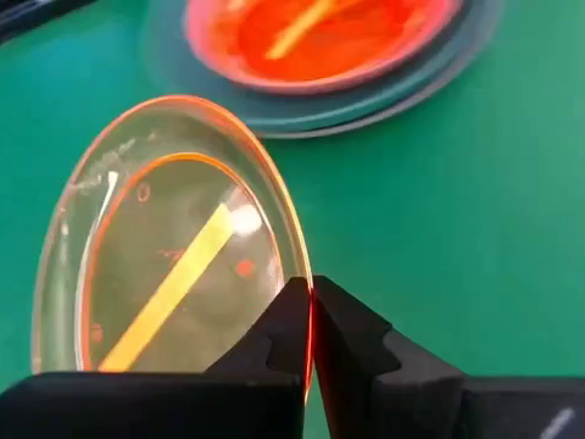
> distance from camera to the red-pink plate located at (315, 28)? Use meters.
~0.31 m.
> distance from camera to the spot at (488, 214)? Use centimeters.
~23 cm.
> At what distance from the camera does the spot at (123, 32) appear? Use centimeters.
~37 cm.
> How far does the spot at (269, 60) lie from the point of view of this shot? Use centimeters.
~30 cm.
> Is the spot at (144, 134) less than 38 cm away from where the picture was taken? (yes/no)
Yes.
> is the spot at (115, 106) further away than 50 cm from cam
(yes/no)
No.
